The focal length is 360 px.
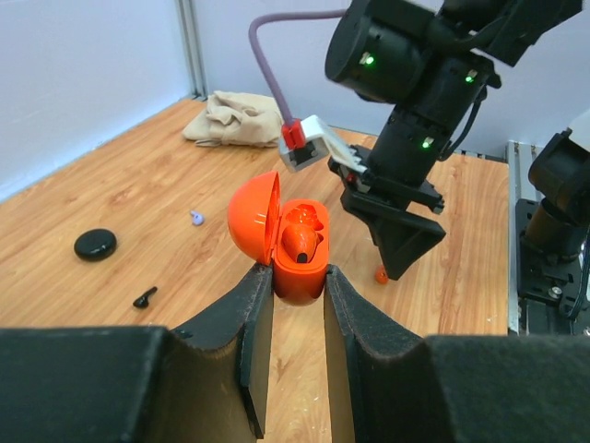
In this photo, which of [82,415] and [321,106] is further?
[321,106]

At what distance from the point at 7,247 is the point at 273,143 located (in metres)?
0.43

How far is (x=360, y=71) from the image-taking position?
256 mm

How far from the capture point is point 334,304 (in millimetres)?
100

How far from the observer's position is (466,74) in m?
0.26

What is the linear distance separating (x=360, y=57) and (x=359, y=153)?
0.11m

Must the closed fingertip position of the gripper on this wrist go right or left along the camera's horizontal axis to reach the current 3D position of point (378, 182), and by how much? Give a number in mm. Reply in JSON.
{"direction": "right", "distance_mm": 66}

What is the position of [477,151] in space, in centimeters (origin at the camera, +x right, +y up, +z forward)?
(36.8, 15.2, 74.6)

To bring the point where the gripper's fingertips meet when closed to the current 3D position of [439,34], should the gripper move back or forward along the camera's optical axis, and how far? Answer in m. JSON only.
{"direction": "forward", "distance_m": 0.101}

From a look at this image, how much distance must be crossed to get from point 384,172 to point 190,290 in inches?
10.12

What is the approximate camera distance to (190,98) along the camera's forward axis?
894 millimetres

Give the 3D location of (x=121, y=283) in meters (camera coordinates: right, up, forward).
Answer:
(-0.213, -0.070, 0.424)

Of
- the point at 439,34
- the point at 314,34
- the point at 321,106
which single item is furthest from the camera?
the point at 321,106

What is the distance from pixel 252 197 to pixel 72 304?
1.225ft

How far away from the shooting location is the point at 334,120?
2.751 feet

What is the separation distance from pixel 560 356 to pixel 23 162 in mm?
738

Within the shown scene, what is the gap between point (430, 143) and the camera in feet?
0.97

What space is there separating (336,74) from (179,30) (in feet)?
2.36

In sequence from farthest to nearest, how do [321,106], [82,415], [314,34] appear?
[321,106], [314,34], [82,415]

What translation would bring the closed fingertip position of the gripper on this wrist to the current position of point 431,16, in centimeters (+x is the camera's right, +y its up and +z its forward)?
(9.2, 16.4, 10.0)

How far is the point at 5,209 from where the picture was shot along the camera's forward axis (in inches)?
20.76

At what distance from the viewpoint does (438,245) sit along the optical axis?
0.48 m

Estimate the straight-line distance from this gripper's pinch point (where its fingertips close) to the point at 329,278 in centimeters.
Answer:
2.9

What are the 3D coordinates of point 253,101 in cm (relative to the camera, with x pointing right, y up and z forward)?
(-9.9, 25.7, 74.9)

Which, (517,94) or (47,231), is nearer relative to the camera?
(47,231)

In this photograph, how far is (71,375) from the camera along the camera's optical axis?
31 millimetres
